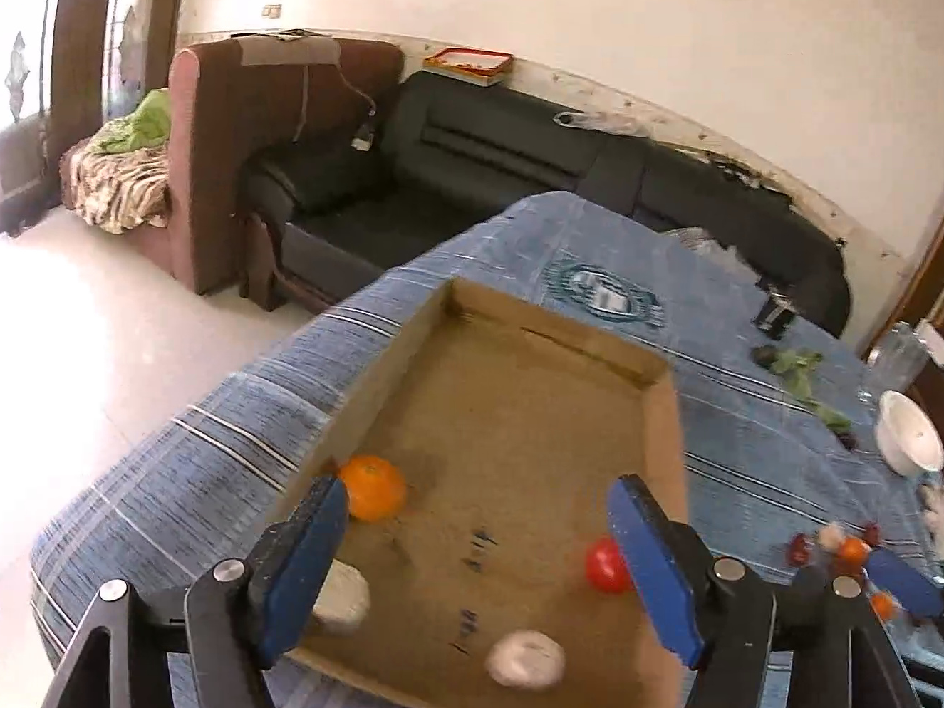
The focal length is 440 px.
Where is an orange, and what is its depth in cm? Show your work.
Pixel: (375, 486)
Edges: (363, 454), (385, 519)
Span in pixels = √((385 - 363)² + (519 - 454)²) = 69 px
True span ≈ 3.5 cm
Distance = focal length × true span / span in pixels = 440 × 3.5 / 69 = 22.3 cm
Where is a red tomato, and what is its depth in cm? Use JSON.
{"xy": [603, 565], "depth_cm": 21.1}
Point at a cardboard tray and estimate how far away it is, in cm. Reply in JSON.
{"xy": [660, 424], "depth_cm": 31.5}
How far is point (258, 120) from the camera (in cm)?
111.4
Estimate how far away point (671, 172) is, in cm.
122.3
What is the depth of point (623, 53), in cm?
124.0
